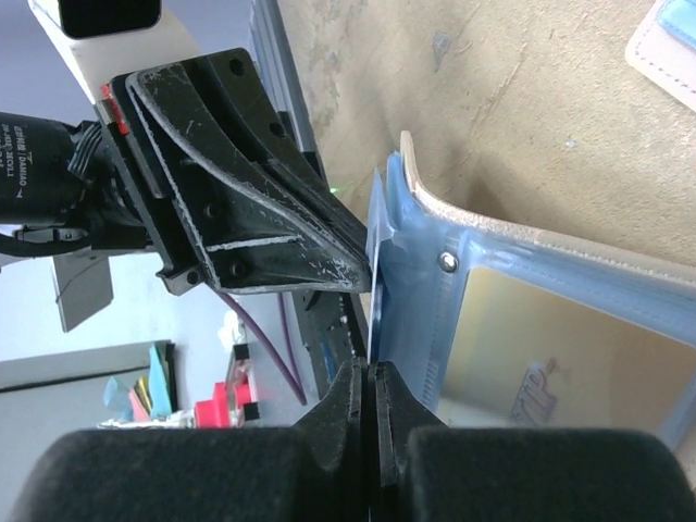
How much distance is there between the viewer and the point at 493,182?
0.642 feet

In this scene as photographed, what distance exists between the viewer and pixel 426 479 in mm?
33

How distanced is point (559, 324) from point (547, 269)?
0.018 meters

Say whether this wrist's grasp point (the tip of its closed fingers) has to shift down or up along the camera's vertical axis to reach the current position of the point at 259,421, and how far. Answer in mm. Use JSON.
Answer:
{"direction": "down", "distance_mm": 245}

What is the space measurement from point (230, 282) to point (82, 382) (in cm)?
311.7

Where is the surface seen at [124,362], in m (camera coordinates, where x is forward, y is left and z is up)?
(2.913, 1.344, -0.615)

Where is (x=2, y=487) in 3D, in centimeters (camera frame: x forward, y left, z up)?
(260.3, 184.4, -121.5)

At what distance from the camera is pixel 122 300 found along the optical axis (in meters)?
2.908

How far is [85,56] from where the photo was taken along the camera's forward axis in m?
0.205

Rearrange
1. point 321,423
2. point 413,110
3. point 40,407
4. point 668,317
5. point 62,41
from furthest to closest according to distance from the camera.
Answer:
point 40,407
point 413,110
point 62,41
point 668,317
point 321,423

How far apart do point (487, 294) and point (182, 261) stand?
0.145 metres

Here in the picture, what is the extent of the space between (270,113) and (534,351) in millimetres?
153

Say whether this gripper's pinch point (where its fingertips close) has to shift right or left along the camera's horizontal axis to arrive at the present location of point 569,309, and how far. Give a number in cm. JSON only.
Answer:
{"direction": "right", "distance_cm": 5.8}

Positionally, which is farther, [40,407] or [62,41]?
[40,407]

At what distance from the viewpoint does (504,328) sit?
0.148 meters

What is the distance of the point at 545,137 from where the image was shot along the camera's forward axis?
166 millimetres

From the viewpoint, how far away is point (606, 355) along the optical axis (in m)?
0.131

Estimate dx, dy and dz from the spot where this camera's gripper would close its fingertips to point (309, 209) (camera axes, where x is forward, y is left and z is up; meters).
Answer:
(0.050, 0.022, 0.059)

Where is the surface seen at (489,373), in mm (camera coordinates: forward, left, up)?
(157, -48, -38)

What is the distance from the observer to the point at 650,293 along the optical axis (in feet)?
0.394

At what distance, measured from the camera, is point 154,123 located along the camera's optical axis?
0.199 metres

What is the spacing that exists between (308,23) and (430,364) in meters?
0.353

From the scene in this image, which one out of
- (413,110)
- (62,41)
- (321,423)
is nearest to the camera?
(321,423)

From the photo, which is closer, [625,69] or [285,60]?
[625,69]

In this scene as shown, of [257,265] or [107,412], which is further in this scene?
[107,412]

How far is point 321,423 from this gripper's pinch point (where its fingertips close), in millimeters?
63

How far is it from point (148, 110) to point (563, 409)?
19.2 centimetres
